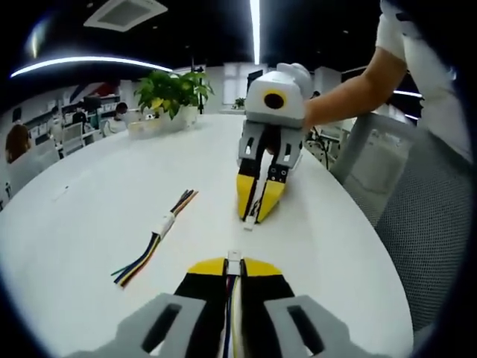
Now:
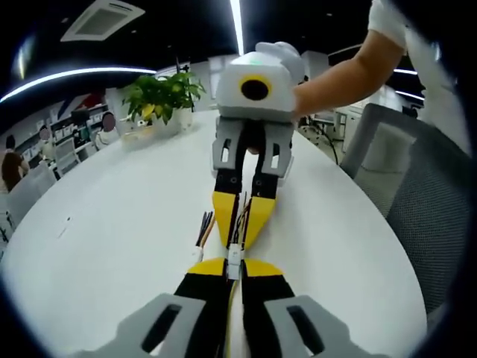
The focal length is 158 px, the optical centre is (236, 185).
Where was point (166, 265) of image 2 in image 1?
[141, 227]
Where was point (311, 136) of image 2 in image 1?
[316, 151]
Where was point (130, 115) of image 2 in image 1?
[139, 107]
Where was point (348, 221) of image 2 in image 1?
[326, 216]
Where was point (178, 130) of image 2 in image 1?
[182, 126]
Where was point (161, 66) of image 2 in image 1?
[177, 66]
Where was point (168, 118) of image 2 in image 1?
[174, 114]
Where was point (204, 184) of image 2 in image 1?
[194, 171]
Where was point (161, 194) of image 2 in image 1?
[154, 174]
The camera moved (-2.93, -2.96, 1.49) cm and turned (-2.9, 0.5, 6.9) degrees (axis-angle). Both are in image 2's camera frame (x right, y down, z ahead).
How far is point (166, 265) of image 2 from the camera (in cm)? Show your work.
Same point in image 1: (141, 227)
Lens distortion: too large to triangulate
Depth ≈ 13.5 cm
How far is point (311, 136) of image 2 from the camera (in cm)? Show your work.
Same point in image 1: (316, 151)
Lens distortion: too large to triangulate
Depth ≈ 313.5 cm
